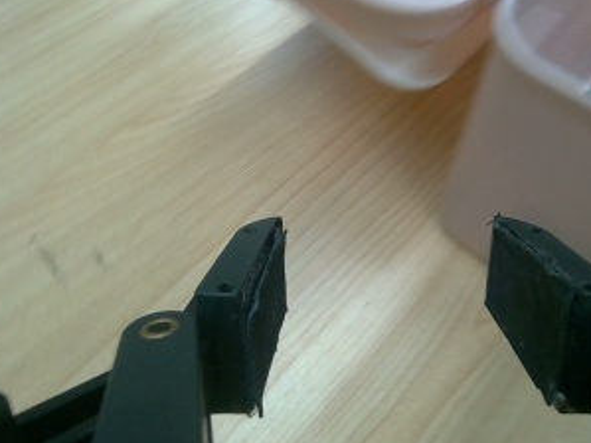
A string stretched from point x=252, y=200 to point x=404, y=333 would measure 4.4 in.
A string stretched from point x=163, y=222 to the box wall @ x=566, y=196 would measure 7.9 in.
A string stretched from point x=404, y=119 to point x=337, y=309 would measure 5.1 in.
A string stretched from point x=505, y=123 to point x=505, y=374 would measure 4.8 in.
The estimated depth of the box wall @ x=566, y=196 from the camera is 5.8 in.
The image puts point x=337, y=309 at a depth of 8.6 in.
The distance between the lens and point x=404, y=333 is 8.2 in.
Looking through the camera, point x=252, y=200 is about 9.9 in away.
